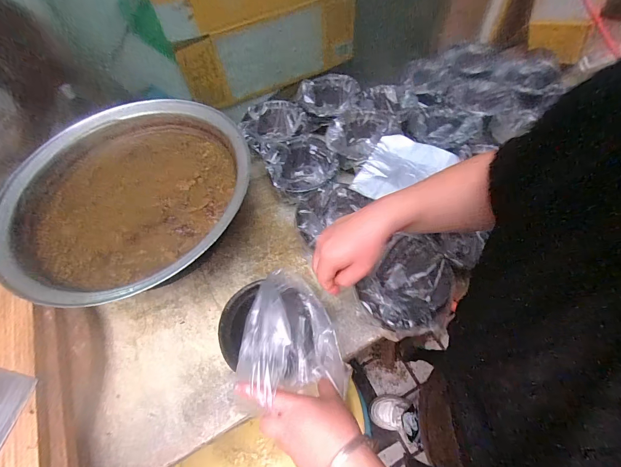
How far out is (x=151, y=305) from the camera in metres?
0.617

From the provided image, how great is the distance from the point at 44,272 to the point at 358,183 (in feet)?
1.898

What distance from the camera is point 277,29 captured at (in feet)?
3.073

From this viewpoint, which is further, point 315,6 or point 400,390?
point 400,390

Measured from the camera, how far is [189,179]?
0.592 metres

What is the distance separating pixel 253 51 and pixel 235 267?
76.5cm

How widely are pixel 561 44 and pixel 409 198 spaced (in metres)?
1.119

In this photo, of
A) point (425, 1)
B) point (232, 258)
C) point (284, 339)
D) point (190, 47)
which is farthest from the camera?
point (425, 1)

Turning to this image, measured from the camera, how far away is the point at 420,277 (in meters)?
0.536

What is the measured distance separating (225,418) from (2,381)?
1.154 ft

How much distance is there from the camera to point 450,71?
94.0 cm

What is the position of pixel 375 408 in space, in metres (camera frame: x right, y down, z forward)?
(0.237, 0.634, 1.117)

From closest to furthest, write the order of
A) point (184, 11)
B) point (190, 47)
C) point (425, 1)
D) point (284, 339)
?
point (284, 339) < point (184, 11) < point (190, 47) < point (425, 1)

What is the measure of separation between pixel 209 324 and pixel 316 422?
13.15 inches

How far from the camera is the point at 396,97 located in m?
0.895

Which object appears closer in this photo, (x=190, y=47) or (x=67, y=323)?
(x=67, y=323)

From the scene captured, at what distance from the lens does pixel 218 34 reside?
2.891 feet

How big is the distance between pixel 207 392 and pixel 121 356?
180 millimetres

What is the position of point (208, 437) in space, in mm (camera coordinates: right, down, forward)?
(-166, 332, 502)

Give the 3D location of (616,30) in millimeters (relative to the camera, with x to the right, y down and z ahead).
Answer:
(1069, -706, 1077)

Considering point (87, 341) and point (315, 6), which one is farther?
point (315, 6)

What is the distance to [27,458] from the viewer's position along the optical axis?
0.431 meters

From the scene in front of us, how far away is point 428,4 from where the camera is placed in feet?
3.583
